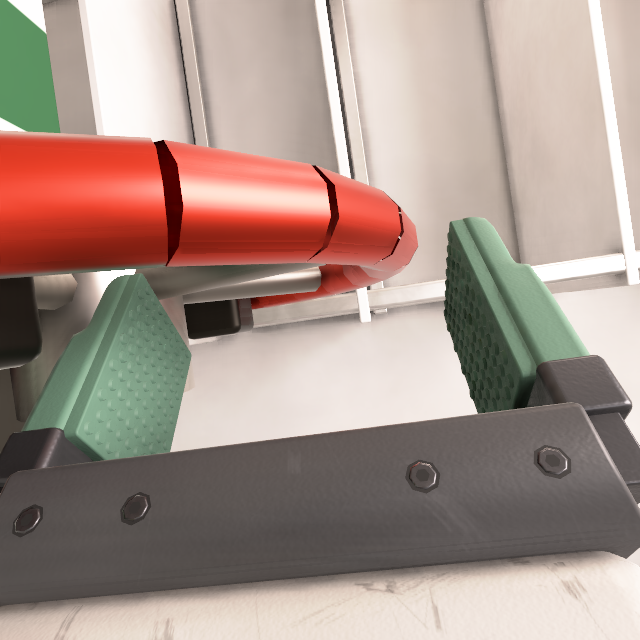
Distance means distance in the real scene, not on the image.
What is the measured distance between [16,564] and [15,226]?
1.91 inches

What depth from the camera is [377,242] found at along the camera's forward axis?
4.24 inches

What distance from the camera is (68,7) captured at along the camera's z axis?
1.32m

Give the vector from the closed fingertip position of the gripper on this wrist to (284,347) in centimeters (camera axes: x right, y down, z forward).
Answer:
(-10.0, 8.9, 112.6)

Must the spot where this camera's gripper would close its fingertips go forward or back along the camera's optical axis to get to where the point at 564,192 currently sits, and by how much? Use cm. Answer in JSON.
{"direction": "forward", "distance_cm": 74.6}

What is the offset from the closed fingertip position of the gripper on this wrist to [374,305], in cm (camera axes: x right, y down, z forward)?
(10.3, -1.9, 62.9)

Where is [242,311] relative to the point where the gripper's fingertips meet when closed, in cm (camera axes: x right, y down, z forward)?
(-4.1, 0.2, 12.3)

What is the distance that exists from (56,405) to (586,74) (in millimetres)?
946

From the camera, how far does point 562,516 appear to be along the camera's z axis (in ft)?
0.18

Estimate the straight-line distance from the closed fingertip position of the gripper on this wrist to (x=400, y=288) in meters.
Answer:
0.64

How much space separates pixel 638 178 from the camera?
44.75 inches

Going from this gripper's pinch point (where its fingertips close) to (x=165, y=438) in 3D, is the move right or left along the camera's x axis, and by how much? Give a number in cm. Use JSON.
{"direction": "left", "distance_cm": 3.9}

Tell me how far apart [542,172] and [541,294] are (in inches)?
41.04

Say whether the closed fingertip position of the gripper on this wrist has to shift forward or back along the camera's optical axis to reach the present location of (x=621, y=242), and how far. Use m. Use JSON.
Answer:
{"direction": "forward", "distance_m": 0.580}

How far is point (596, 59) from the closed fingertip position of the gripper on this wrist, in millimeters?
858

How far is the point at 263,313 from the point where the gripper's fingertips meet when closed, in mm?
661

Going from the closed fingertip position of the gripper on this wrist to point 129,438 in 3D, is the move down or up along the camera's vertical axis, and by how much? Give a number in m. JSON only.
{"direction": "down", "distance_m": 0.036}

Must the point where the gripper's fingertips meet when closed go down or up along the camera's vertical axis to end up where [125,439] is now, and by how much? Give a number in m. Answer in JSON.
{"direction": "down", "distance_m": 0.036}

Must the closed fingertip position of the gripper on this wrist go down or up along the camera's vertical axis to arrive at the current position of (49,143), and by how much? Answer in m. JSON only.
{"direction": "up", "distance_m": 0.018}

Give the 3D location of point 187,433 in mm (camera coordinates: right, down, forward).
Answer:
(-405, 347, 1297)
